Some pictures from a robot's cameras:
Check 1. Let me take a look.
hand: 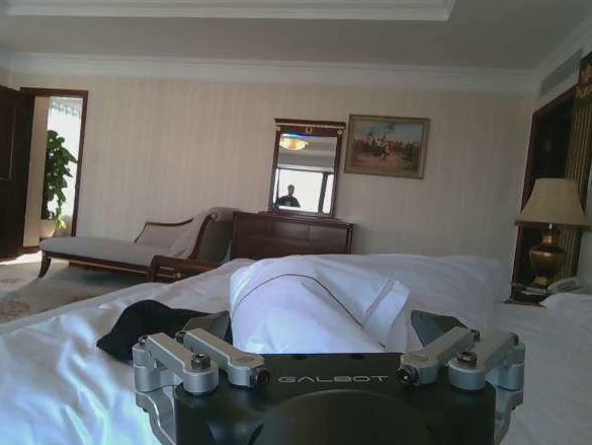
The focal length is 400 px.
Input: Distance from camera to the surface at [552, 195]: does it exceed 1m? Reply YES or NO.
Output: YES
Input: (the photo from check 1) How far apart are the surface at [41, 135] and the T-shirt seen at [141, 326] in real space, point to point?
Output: 5.22m
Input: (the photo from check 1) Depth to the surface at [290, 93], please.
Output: 4.19m
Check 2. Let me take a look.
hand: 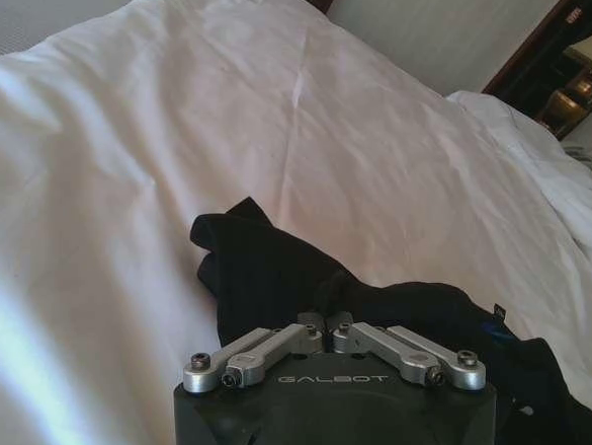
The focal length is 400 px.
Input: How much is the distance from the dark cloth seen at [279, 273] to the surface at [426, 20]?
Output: 3.43m
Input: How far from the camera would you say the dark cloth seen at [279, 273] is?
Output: 0.26m
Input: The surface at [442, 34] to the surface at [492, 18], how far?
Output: 0.39m
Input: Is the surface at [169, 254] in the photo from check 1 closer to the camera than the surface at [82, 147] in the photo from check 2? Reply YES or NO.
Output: NO
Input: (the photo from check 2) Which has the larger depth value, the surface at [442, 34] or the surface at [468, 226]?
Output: the surface at [442, 34]
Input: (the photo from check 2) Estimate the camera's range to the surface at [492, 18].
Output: 3.09m
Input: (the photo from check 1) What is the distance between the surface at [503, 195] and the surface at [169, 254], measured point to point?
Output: 3.24m
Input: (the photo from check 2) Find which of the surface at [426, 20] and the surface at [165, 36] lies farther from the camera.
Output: the surface at [426, 20]
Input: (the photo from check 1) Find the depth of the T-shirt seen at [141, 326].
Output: 0.82m
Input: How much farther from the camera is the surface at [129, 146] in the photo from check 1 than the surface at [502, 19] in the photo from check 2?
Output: 1.45m
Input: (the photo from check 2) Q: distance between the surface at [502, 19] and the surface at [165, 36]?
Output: 3.38m
